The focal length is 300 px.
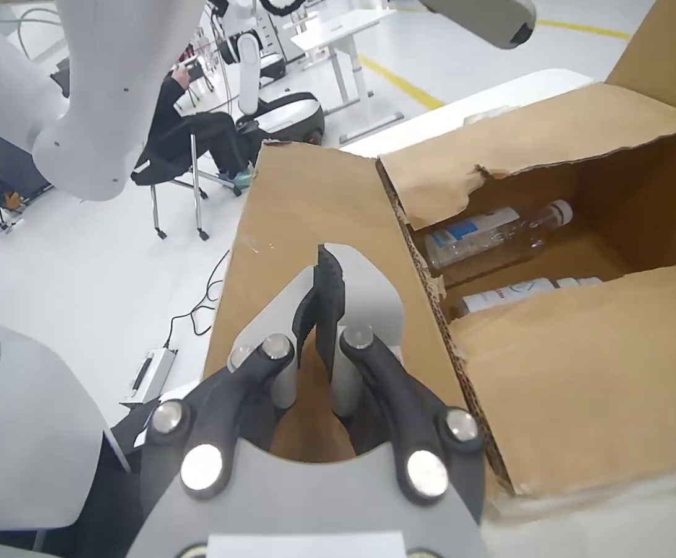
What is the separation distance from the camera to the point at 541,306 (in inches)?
7.29

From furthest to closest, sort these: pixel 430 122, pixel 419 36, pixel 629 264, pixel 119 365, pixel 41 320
pixel 419 36 > pixel 41 320 > pixel 119 365 > pixel 430 122 > pixel 629 264

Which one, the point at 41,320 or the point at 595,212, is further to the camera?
the point at 41,320

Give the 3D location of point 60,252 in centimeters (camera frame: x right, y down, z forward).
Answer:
(-244.7, -22.4, 239.3)

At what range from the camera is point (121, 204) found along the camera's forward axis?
2.709 metres

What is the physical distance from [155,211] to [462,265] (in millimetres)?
2261

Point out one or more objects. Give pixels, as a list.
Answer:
- clear bottle [493, 231]

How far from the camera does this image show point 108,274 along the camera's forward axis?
6.368ft

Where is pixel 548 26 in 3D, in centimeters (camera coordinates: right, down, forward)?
(178.6, -212.2, 229.8)

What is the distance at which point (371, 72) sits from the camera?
295.0 cm

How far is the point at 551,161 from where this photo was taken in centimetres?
21.7

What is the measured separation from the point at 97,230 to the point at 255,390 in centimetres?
324.1

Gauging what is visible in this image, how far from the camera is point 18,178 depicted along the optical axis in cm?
330.6

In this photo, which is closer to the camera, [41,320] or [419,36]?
[41,320]

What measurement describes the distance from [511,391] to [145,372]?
4.783 ft

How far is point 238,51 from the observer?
1.669 meters

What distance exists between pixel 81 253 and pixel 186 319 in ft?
5.331

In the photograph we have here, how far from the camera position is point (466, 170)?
24.3 cm
